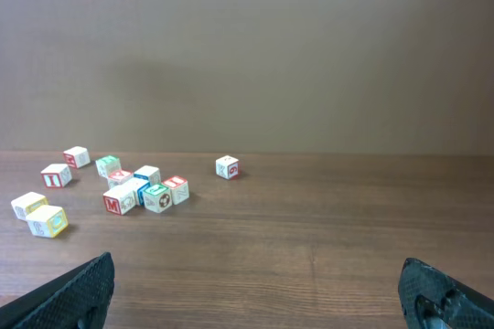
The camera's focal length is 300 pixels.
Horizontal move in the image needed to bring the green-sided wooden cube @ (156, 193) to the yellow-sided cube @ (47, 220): left.
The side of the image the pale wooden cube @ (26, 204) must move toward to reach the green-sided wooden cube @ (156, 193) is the right.
